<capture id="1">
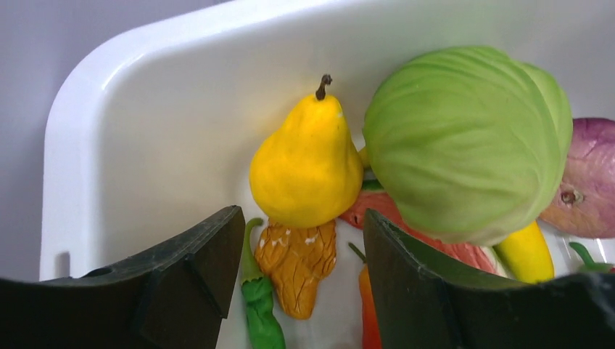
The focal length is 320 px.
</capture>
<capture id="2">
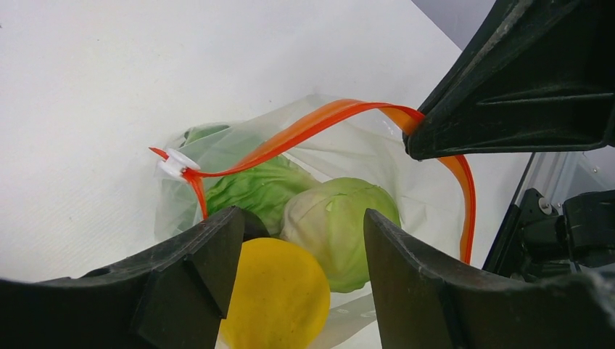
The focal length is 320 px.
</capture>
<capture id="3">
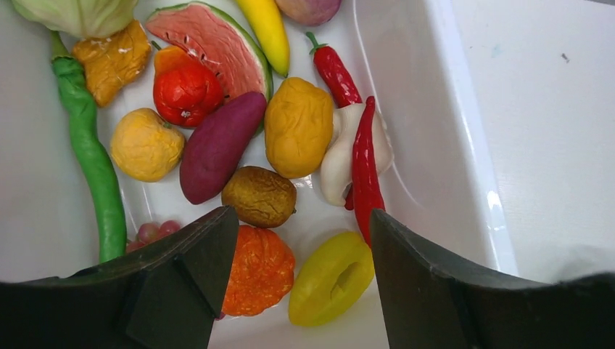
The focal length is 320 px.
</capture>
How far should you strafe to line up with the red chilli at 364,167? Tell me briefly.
It comes to 1.9 inches to the right.
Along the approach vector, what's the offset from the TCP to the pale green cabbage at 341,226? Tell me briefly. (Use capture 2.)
Something like 1.3 inches.
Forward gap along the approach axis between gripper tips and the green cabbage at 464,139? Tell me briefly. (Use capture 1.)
Estimated 0.3 inches.
